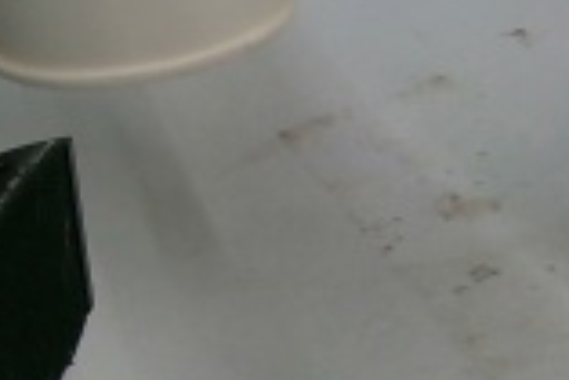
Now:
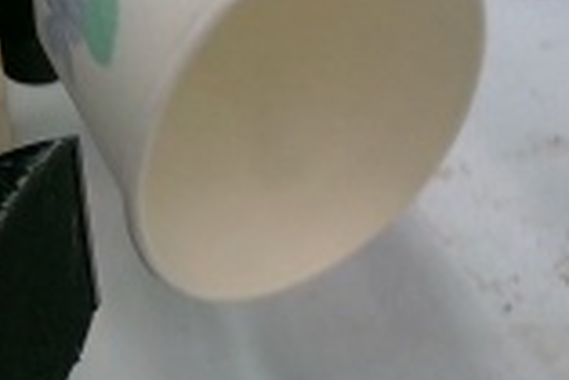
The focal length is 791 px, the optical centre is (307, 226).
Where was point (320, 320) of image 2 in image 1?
[203, 276]
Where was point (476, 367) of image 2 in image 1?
[357, 309]
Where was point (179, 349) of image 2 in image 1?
hidden
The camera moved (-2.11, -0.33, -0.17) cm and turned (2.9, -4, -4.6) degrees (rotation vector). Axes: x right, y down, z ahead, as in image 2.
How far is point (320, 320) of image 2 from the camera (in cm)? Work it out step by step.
Match in image 1: (203, 276)
Lens distortion: small
Corrected for the turn = (203, 276) rotated by (-2.9, 4, 4.6) degrees = (253, 310)
Parallax in x = 253 - 320 = -67 px
Pixels from centre = 253 - 307 = -54 px
Depth = (focal length × move right - pixels from centre × move ahead) / parallax = (791 × (-2.11) - (-54) × (-0.17)) / (-67) = (-1669.01 - 9.18) / (-67) = -1678.19 / (-67) = 25.0 cm
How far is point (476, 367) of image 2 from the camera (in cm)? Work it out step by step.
Match in image 1: (357, 309)
Lens distortion: small
Corrected for the turn = (357, 309) rotated by (-2.9, 4, 4.6) degrees = (405, 356)
Parallax in x = 405 - 476 = -71 px
Pixels from centre = 405 - 307 = 98 px
Depth = (focal length × move right - pixels from centre × move ahead) / parallax = (791 × (-2.11) - 98 × (-0.17)) / (-71) = (-1669.01 - (-16.66)) / (-71) = -1652.35 / (-71) = 23.3 cm
